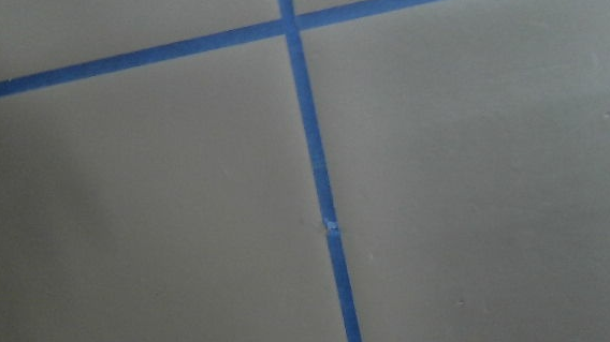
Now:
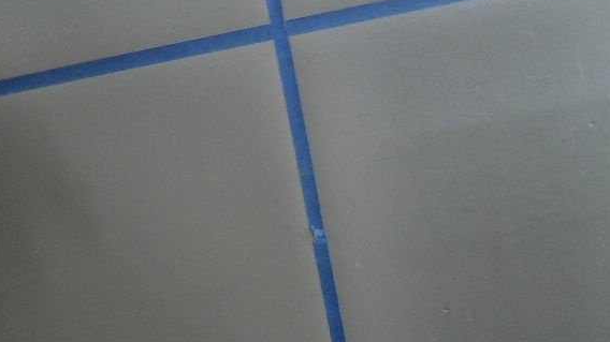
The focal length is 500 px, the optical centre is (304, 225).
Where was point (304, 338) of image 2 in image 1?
[318, 330]
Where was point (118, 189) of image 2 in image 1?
[134, 184]
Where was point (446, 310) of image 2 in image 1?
[460, 301]
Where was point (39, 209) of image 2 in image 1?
[56, 205]
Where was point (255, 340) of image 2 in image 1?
[269, 332]
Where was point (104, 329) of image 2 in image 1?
[121, 322]
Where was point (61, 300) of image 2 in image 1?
[79, 294]
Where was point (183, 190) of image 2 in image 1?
[197, 184]
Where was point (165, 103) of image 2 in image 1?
[179, 98]
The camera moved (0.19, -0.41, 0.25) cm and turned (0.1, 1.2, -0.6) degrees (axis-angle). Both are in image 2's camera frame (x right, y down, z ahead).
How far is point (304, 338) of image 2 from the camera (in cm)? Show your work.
Match in image 1: (318, 330)
Lens distortion: small
Corrected for the turn = (318, 330) rotated by (-0.1, -1.2, 0.6) degrees = (306, 331)
Shift in y = 331 - 338 = -7 px, too small to triangulate
Depth by eye ≈ 34.8 cm
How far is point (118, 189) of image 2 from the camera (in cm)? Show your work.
Match in image 1: (134, 184)
Lens distortion: small
Corrected for the turn = (134, 184) rotated by (-0.1, -1.2, 0.6) degrees = (123, 183)
Shift in y = 183 - 189 = -6 px, too small to triangulate
Depth by eye ≈ 33.4 cm
